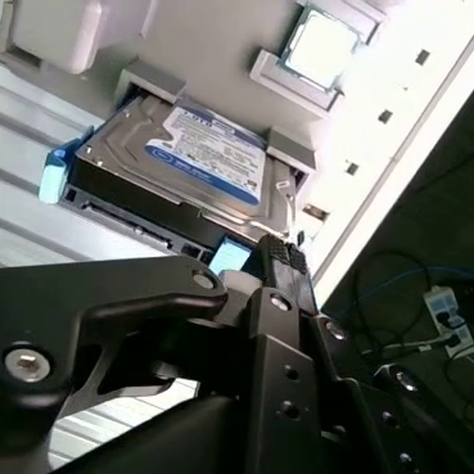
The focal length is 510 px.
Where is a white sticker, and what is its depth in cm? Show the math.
Location: (207, 148)
Edges: (163, 125), (262, 174)
Size in the image = √((262 - 163)² + (174 - 125)²) = 110 px
Real size ≈ 5.8 cm
Distance from the camera = focal length · real size / size in the image = 510 · 5.8 / 110 = 26.9 cm
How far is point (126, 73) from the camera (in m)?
0.285
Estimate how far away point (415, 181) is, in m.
1.187
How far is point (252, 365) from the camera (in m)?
0.094
